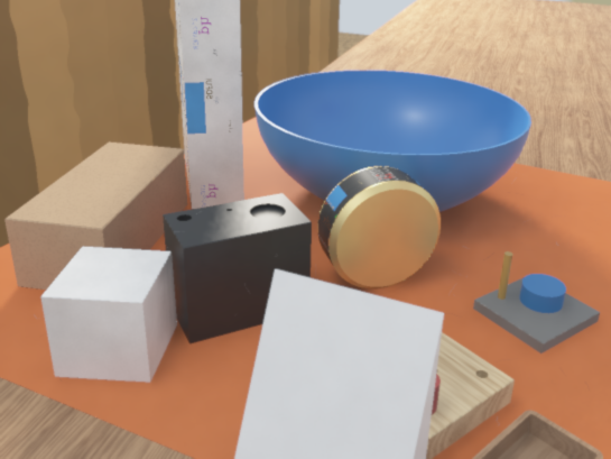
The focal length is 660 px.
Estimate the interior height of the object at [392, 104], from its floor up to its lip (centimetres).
7.8 cm
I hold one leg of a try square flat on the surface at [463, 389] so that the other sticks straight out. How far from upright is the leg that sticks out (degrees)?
0°
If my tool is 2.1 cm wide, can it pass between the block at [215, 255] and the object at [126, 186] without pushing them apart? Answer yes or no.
Yes
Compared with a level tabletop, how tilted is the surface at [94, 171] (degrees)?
0°
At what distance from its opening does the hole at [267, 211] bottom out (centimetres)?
0.3 cm
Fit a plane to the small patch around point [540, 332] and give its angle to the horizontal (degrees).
1°
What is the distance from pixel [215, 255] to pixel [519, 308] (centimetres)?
20.8 cm
